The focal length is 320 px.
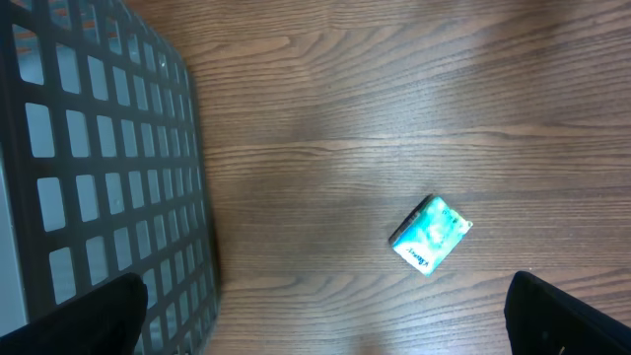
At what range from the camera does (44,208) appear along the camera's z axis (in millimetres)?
140

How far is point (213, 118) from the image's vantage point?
1.252 feet

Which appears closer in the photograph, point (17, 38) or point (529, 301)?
point (529, 301)

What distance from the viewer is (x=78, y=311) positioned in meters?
0.07

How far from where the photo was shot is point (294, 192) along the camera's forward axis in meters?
0.38

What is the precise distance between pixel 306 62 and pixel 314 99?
4.2 centimetres

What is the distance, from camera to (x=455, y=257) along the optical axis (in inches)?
14.29

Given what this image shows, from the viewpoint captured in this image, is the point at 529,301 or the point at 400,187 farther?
the point at 400,187

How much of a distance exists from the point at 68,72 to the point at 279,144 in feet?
0.75

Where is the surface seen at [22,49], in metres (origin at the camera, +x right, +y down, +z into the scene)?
(-0.129, -0.056, 0.139)

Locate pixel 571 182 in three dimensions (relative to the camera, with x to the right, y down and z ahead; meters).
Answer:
(0.276, 0.005, 0.343)

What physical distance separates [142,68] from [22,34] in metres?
0.11

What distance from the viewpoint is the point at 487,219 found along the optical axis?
356mm

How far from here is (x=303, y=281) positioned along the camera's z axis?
1.262 ft

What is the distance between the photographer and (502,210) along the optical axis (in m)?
0.35

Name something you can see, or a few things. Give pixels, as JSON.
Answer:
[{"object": "dark mesh basket", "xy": [100, 148]}]

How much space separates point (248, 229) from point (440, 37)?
0.31 metres

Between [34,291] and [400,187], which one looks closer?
[34,291]
